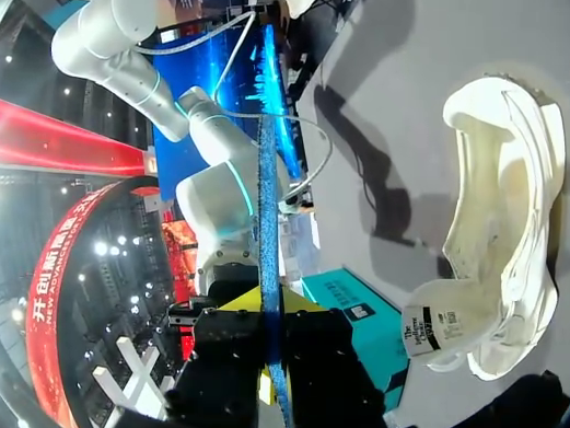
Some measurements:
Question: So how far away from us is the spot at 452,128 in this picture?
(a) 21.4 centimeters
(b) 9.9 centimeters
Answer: (a) 21.4 centimeters

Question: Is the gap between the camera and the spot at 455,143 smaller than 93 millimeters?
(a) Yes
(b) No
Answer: (b) No

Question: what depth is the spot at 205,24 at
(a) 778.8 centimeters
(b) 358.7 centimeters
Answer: (b) 358.7 centimeters

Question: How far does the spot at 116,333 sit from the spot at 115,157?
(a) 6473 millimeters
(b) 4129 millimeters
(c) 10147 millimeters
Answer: (b) 4129 millimeters

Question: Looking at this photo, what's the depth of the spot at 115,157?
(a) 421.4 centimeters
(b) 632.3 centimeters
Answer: (a) 421.4 centimeters

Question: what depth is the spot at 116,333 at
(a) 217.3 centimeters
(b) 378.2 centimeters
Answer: (b) 378.2 centimeters

